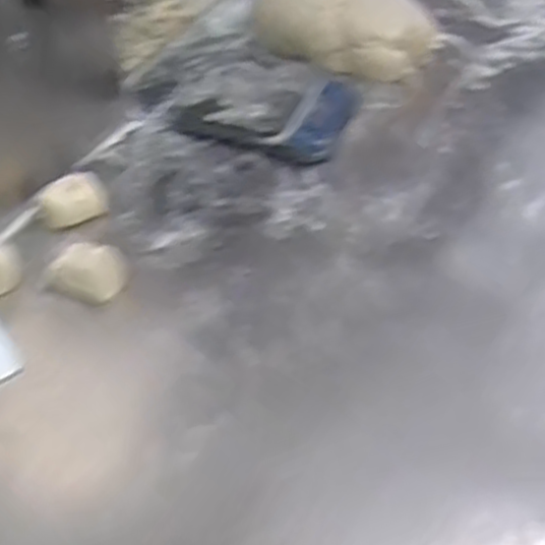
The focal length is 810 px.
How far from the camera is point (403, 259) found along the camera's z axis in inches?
32.49

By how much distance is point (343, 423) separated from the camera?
698 millimetres

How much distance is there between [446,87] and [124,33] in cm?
43.1

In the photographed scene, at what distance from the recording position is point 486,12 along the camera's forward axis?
1.180 m

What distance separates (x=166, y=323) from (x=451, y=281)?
0.285 meters

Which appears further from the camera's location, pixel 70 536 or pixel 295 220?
pixel 295 220

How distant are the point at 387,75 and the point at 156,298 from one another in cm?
46.5

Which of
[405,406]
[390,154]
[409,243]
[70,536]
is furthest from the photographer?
[390,154]

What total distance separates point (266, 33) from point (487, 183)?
1.325ft

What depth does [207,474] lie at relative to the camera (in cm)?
67.2

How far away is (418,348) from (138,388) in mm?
258

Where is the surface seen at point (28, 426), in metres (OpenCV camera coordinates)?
(-0.210, 0.133, 0.716)

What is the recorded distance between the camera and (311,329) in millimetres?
766

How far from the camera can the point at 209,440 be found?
69.4 centimetres

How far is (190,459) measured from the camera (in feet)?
2.245

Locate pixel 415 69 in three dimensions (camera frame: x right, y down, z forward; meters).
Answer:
(0.190, -0.270, 1.065)

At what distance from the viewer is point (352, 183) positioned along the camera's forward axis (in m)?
0.918

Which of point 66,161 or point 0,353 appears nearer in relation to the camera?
point 0,353

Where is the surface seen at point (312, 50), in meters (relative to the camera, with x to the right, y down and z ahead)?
(0.054, -0.301, 1.092)

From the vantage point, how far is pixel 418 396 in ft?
2.366

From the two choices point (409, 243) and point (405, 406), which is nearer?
point (405, 406)

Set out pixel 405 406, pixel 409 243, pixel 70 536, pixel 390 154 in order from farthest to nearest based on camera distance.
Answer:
1. pixel 390 154
2. pixel 409 243
3. pixel 405 406
4. pixel 70 536

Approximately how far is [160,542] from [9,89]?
0.542 m
